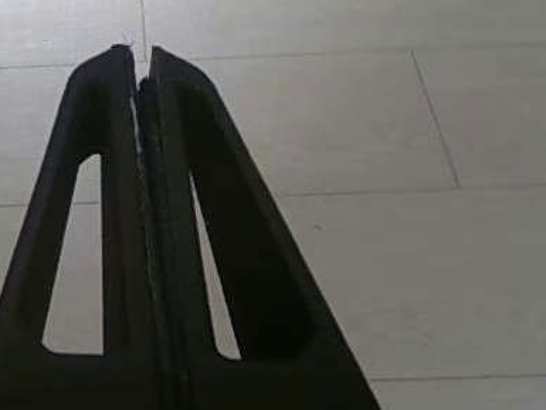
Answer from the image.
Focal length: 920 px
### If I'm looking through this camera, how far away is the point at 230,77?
1019 mm.

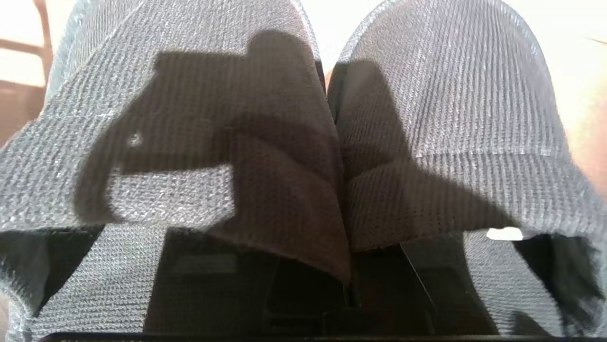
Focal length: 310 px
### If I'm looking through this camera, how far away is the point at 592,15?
394 mm.

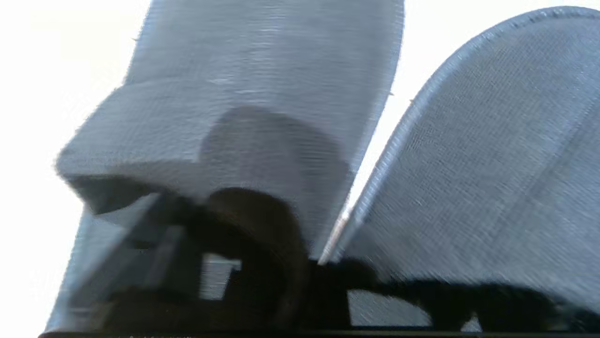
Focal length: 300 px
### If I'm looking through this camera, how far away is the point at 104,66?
118 mm.

